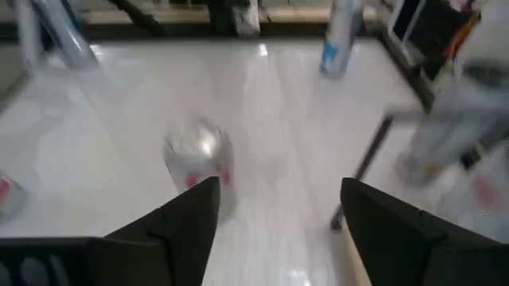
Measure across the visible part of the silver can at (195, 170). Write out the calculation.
Actual size ≈ 5.9 cm
Opposite edges: (170, 173), (231, 167)
Apparent size = sqrt((231 - 170)^2 + (173 - 167)^2) = 61 px
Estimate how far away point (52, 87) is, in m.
0.463
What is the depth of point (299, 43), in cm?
57.8
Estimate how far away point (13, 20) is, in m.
0.579
